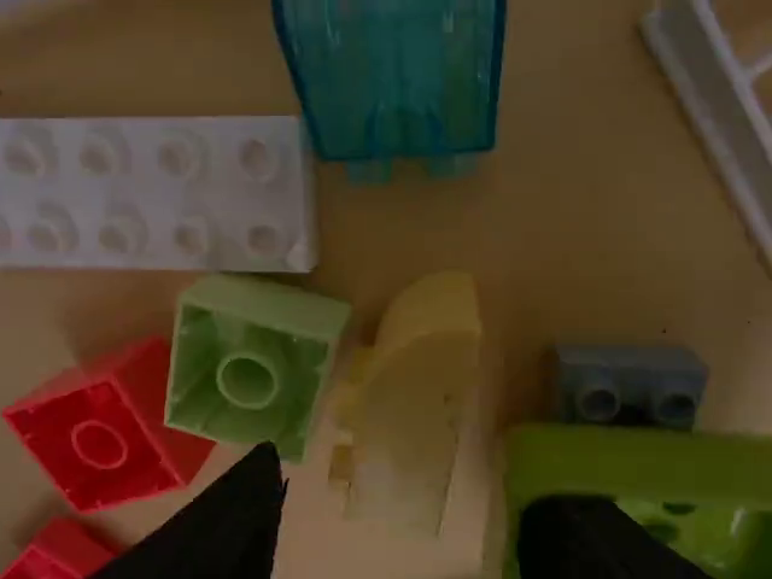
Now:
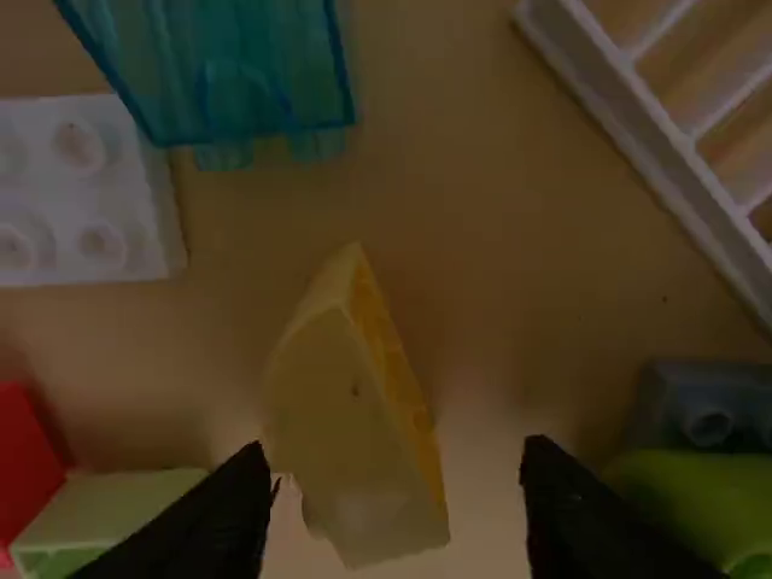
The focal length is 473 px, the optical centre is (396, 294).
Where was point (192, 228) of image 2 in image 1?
[333, 231]
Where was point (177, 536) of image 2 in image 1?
on the gripper
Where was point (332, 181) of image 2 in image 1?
[457, 200]
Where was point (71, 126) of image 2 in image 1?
[253, 142]
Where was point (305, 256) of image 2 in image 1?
[426, 262]
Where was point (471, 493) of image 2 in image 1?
hidden
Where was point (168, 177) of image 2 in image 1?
[321, 188]
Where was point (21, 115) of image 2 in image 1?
[215, 132]
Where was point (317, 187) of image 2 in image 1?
[444, 204]
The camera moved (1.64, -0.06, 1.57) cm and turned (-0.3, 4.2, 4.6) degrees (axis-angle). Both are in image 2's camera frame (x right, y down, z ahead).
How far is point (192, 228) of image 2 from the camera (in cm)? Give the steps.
In image 1: (333, 231)
Lens distortion: small
With the camera's turn undone = (333, 231) rotated by (0.3, -4.2, -4.6) degrees = (292, 234)
Disparity in x = 292 - 192 = 100 px
Pixels from centre = 292 - 396 = -104 px
Depth = (focal length * move right - pixels from centre * move ahead) / disparity = (473 * 1.64 - (-104) * 1.57) / 100 = (775.72 - (-163.28)) / 100 = 939 / 100 = 9.4 cm
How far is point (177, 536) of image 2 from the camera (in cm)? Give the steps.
In image 1: it moves with the camera, so can't triangulate
Depth by eye ≈ 5.9 cm
